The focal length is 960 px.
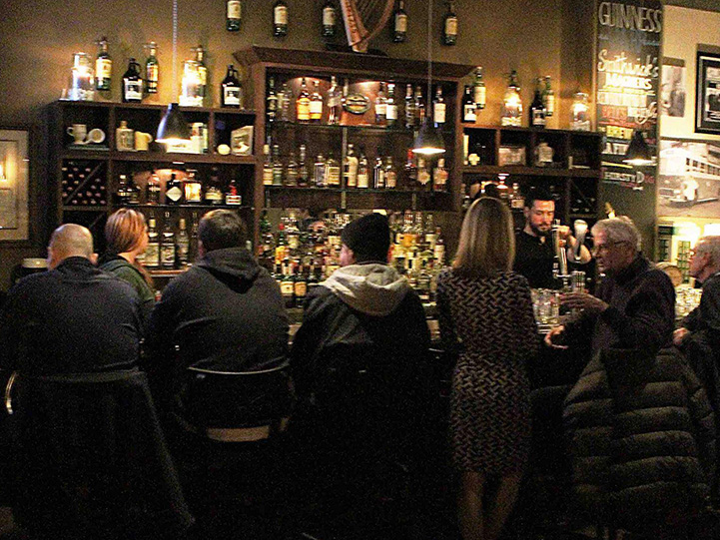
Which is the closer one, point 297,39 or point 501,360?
point 501,360

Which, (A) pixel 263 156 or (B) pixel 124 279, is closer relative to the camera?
(B) pixel 124 279

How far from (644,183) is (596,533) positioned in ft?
16.1

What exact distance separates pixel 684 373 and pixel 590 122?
5.20 meters

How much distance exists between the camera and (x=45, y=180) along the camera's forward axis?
6631 millimetres

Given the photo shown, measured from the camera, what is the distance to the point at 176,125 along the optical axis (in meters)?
5.68

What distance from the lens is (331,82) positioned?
23.9ft

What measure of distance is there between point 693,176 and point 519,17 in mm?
2420

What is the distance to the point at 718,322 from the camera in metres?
4.22

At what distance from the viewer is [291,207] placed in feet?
23.9

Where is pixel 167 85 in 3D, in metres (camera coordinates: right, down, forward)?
(-1.39, -1.33, 7.03)

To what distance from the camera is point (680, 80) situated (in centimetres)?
915

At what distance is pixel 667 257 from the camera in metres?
8.87

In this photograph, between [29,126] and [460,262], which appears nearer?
[460,262]

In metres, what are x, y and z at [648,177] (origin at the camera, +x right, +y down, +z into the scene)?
(2.63, -0.85, 8.73)

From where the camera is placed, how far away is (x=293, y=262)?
6894 mm

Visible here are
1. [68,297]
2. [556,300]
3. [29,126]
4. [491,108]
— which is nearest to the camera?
[68,297]

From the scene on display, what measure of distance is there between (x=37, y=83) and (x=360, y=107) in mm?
2316

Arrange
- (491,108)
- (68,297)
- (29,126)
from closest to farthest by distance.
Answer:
(68,297), (29,126), (491,108)

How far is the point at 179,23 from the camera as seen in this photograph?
7.07m

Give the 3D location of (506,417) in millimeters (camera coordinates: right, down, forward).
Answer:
(573, 577, 3742)

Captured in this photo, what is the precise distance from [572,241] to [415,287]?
1.33m

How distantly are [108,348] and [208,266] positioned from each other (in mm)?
497
